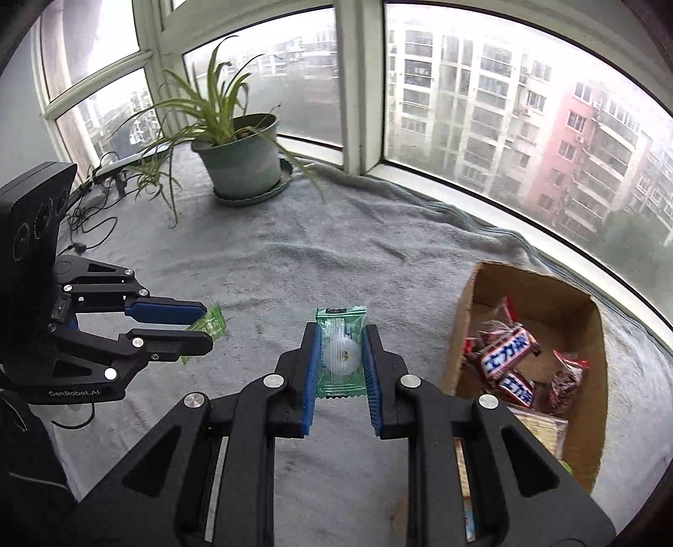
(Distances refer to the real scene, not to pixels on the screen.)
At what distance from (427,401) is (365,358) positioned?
0.134 feet

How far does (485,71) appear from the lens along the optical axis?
0.221 m

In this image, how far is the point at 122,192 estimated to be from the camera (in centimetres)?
48.9

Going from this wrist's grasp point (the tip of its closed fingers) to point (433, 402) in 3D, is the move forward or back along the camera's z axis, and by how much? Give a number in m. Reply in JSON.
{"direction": "back", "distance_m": 0.062}

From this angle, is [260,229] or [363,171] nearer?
[260,229]

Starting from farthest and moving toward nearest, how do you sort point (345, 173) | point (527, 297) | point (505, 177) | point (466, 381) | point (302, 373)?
1. point (345, 173)
2. point (505, 177)
3. point (527, 297)
4. point (466, 381)
5. point (302, 373)

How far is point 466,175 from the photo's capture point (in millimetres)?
349

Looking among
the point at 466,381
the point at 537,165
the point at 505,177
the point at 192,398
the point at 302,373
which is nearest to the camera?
the point at 192,398

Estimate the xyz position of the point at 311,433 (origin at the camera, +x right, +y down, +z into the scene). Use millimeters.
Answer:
(-23, 145, 191)

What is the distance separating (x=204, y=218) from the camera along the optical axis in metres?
0.391

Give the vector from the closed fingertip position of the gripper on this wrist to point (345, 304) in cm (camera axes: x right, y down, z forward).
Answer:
(0.6, 0.4, 14.5)

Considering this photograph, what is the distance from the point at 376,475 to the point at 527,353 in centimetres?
16.2

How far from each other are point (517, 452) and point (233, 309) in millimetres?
287

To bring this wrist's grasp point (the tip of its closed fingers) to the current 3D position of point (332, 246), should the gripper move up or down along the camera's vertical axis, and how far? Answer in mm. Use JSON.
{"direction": "up", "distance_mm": 62}

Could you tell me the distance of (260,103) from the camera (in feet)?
1.629

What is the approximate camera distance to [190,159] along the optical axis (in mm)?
571

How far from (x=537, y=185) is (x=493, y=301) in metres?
0.195

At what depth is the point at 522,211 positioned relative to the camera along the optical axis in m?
0.319

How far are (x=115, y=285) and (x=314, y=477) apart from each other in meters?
0.221

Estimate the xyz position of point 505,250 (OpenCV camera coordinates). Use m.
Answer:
(0.229, -0.022, 0.302)

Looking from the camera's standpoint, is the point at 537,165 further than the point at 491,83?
Yes

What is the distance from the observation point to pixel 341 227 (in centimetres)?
35.3

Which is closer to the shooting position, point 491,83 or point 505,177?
point 491,83

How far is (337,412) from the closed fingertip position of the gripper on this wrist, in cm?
11.8

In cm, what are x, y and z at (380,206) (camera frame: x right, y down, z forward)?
(6.2, -8.8, 37.2)

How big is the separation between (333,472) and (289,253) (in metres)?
0.252

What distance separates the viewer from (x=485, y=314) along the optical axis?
0.818ft
